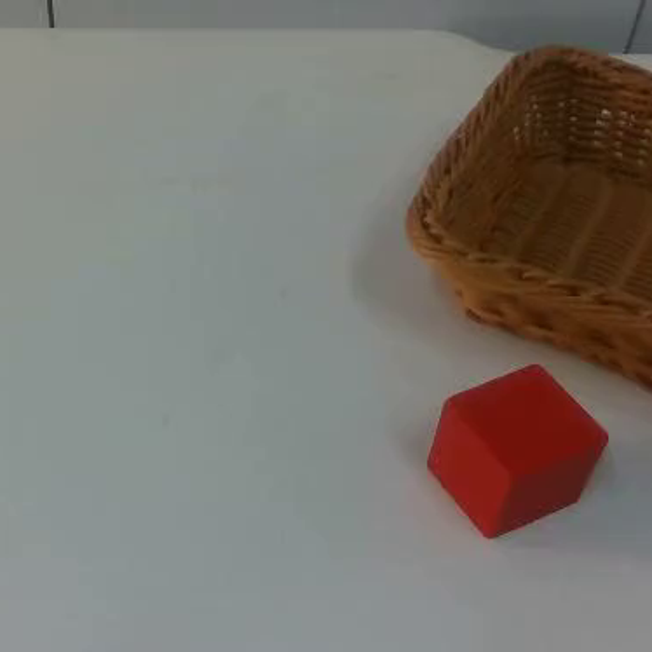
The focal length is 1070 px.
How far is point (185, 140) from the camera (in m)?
0.667
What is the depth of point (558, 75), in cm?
59.4
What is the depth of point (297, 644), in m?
0.440
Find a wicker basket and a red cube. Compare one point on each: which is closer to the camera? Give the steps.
Wicker basket: at (567, 208), depth ≈ 59.8 cm
Red cube: at (516, 448), depth ≈ 44.5 cm
Compare the depths: 44.5 < 59.8
Answer: red cube
